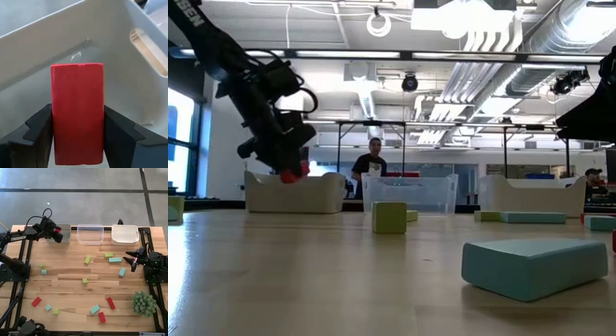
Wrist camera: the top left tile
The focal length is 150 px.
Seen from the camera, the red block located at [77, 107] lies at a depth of 3.4 in.
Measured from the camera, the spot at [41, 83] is 7.1 in away.
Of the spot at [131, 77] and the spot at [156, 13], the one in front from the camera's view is the spot at [131, 77].
